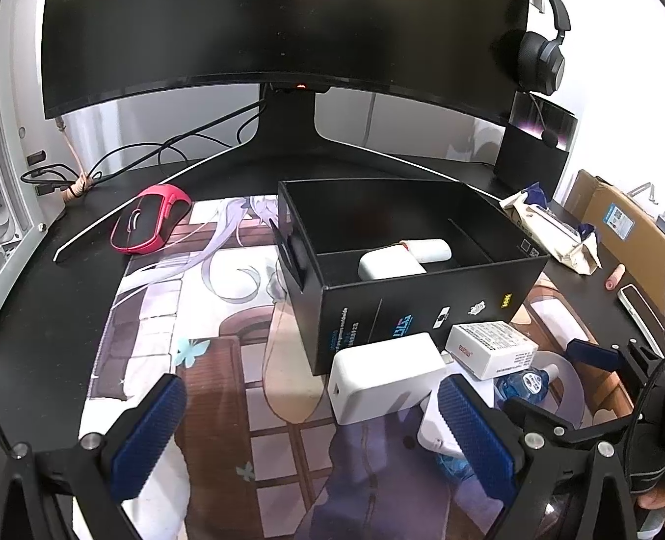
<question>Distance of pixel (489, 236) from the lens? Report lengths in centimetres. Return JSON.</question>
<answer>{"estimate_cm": 23.7}</answer>
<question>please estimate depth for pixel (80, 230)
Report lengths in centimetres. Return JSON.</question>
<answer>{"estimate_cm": 27.1}</answer>
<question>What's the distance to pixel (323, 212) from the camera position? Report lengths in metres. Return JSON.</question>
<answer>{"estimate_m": 0.237}</answer>
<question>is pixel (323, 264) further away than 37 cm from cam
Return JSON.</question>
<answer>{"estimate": false}</answer>
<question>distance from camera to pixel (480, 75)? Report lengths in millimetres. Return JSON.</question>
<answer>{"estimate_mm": 302}</answer>
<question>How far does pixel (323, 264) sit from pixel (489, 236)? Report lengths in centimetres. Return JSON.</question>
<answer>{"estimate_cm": 14.8}</answer>
